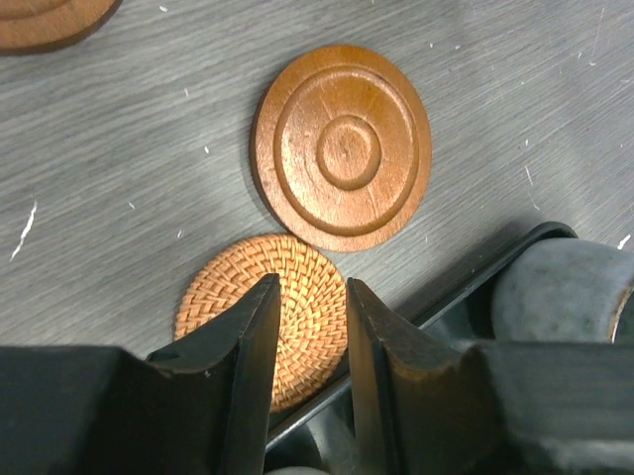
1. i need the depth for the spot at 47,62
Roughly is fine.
15 centimeters.
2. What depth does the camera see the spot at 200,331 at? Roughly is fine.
9 centimeters.
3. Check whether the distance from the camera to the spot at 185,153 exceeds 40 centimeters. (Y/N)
N.
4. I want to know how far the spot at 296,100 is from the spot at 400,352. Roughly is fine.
15 centimeters.
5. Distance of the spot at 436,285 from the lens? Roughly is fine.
26 centimeters.
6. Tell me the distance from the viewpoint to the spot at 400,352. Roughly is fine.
8 centimeters.
